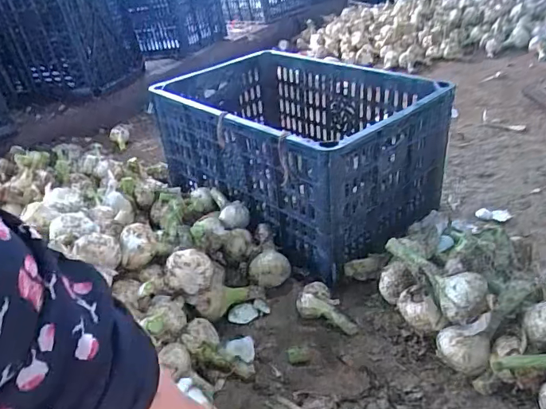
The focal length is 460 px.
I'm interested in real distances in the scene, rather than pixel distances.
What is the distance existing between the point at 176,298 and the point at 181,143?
33.8cm

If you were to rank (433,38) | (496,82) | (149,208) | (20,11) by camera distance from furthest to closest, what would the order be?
(433,38)
(496,82)
(20,11)
(149,208)

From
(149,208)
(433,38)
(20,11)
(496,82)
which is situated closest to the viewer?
(149,208)

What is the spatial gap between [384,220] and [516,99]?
69.4cm

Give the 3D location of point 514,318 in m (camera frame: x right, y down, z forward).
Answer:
(0.274, 0.130, 0.520)

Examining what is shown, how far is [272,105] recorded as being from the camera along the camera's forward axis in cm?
109.8

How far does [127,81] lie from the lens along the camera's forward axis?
1.433 metres

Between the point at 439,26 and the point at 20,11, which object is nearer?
the point at 20,11

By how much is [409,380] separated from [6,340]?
0.474 metres

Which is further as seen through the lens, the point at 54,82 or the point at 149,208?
the point at 54,82

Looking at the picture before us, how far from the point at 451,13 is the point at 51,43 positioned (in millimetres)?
1361

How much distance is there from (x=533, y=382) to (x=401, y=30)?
4.761 feet

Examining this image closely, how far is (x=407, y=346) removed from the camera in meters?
0.574

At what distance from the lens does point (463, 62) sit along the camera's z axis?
1.482 m

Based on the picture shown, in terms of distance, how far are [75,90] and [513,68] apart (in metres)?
1.299

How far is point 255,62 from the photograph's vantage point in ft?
3.306

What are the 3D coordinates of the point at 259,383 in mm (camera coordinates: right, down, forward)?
(-17, 217, 554)

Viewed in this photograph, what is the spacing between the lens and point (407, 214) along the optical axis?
0.770 meters

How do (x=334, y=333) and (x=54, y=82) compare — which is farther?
(x=54, y=82)

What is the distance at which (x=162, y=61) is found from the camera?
5.512 ft

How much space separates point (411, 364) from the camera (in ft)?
1.816

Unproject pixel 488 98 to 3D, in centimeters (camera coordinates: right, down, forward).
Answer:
(58.0, -28.6, 123.5)

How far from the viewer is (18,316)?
175 millimetres
